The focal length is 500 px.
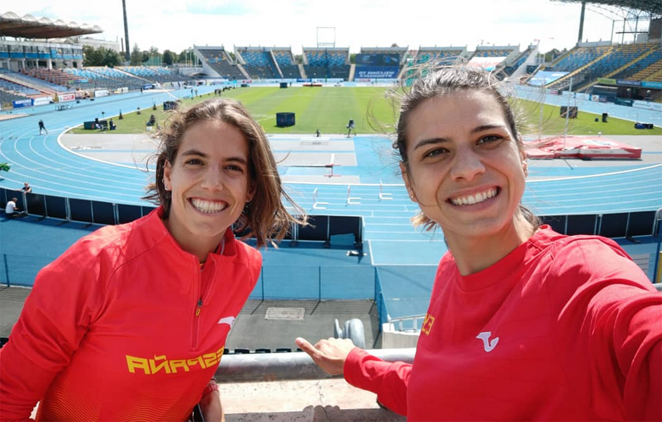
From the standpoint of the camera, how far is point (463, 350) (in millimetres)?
1592

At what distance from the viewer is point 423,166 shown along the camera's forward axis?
1759 mm

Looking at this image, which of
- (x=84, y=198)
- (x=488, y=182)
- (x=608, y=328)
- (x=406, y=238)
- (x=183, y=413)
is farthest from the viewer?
(x=84, y=198)

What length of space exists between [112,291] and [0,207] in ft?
64.5

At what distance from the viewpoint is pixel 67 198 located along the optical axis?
16.7 metres

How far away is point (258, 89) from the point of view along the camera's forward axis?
70125 mm

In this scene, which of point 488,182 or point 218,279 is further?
point 218,279

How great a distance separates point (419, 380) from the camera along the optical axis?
173cm

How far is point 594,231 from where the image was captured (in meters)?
14.5

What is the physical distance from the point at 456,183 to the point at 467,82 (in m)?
0.37

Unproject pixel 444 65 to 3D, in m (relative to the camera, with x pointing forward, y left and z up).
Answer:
(2.14, -0.48, 0.62)

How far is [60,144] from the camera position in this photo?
29922 mm

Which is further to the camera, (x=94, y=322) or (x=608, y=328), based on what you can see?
(x=94, y=322)

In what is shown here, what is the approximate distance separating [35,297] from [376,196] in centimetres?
1806

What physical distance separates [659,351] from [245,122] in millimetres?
1782

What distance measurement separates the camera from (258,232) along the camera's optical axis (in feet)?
8.80

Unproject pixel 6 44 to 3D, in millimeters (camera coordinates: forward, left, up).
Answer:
(63844, 41295, 21242)

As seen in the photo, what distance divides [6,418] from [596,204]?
1995 centimetres

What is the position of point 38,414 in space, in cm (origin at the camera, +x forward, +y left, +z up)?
(203, 118, -83)

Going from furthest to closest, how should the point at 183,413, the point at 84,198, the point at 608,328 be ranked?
the point at 84,198
the point at 183,413
the point at 608,328

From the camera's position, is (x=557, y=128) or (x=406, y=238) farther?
(x=406, y=238)

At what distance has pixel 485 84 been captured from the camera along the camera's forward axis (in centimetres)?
177

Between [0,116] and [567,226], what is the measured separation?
4445 cm
